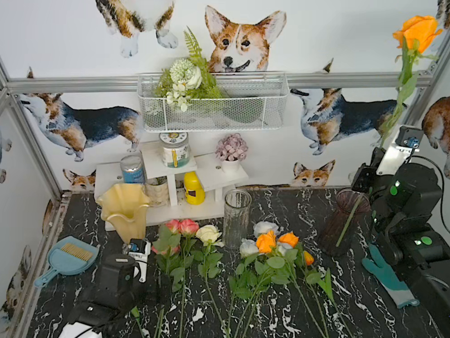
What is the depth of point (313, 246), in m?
1.084
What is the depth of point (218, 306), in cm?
94.0
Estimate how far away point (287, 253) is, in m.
0.986
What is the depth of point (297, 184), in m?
1.276
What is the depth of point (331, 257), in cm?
105.5
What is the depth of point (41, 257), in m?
1.119
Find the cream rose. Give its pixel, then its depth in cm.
(208, 236), 105.9 cm
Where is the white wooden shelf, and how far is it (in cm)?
(196, 190), 111.2 cm
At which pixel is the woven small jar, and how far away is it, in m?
(157, 188), 1.137 m
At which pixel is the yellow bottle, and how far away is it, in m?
(195, 192), 1.122 m
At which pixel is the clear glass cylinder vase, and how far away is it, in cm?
(237, 206), 94.1 cm
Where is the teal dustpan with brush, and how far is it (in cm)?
(69, 255), 105.2 cm
